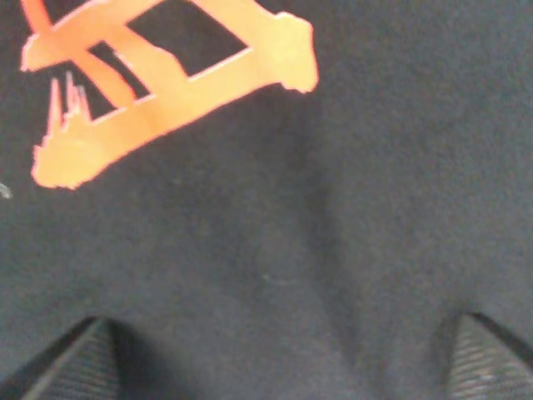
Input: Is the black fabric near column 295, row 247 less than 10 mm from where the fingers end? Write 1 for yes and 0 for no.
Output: 0
